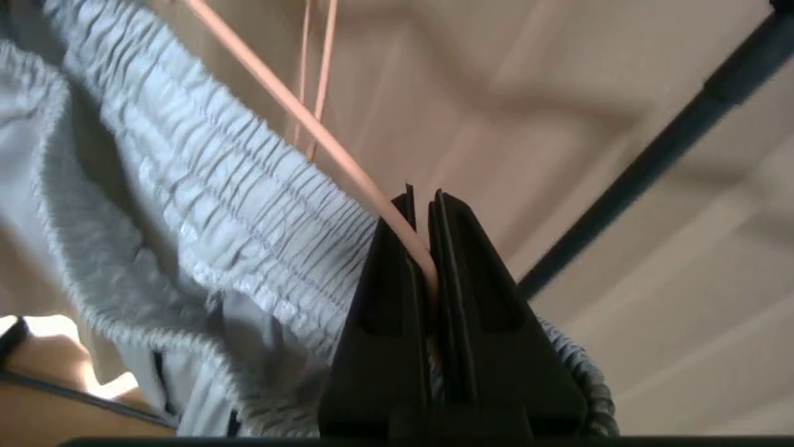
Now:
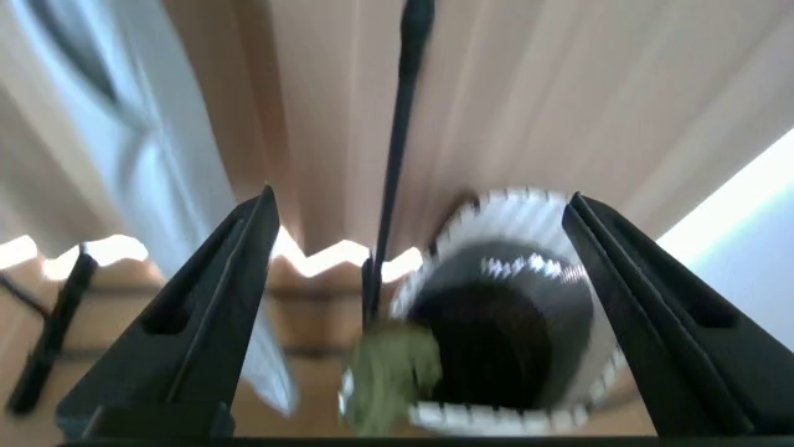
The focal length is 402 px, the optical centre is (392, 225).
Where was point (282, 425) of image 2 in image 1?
out of view
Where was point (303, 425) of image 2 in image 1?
out of view
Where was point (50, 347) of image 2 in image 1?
out of view
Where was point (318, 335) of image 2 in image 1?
out of view
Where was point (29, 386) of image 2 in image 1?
out of view
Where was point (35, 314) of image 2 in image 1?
out of view
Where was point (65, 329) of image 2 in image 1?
out of view
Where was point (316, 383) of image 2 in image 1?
out of view
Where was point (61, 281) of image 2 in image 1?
out of view
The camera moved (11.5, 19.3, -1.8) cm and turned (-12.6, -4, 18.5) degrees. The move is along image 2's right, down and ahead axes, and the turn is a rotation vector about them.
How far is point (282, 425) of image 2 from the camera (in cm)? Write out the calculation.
Match in image 1: out of view, so can't triangulate
Depth ≈ 86.8 cm
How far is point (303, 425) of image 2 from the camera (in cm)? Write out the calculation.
Match in image 1: out of view, so can't triangulate
Depth ≈ 87.5 cm
